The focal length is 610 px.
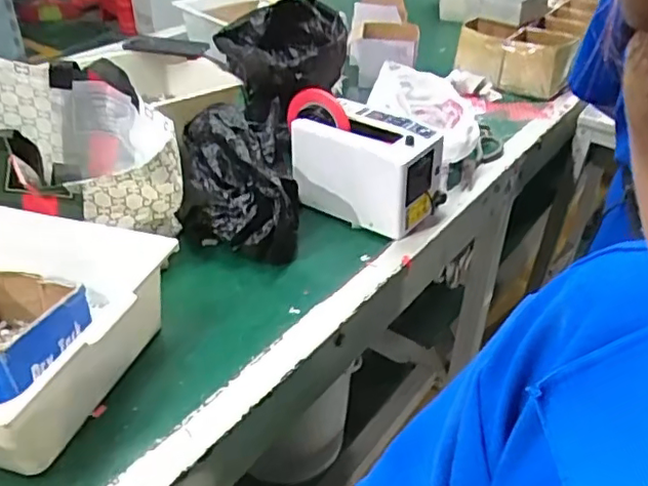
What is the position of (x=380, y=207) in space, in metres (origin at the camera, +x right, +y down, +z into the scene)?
(0.087, -0.054, 0.932)

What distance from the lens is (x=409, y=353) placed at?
5.255 ft

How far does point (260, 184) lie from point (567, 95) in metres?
0.860

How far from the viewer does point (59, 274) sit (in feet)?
2.689

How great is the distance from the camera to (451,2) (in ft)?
6.109

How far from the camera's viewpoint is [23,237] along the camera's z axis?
814 mm

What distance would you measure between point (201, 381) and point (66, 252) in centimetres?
24.5

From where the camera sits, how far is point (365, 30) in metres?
1.415

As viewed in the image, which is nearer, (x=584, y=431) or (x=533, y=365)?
(x=584, y=431)

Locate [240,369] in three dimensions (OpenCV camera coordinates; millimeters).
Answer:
(-100, 152, 743)

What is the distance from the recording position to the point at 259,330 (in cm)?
80.9

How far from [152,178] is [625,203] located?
27.48 inches

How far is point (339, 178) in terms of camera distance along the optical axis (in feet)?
3.108

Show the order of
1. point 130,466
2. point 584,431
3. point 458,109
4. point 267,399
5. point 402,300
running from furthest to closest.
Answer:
1. point 458,109
2. point 402,300
3. point 267,399
4. point 130,466
5. point 584,431

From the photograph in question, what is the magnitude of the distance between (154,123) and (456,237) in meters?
0.505

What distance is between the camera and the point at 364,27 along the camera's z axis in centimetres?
142.6

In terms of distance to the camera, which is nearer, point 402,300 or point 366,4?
point 402,300

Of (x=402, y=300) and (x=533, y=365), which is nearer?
(x=533, y=365)

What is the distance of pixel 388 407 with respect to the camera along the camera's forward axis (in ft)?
4.763

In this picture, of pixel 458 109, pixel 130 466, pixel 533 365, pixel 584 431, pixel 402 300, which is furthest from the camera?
pixel 458 109

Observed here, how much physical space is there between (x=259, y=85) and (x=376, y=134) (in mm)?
319

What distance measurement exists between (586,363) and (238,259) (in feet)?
2.397

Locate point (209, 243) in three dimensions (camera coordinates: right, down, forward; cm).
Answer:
(-17.2, 0.1, 93.6)
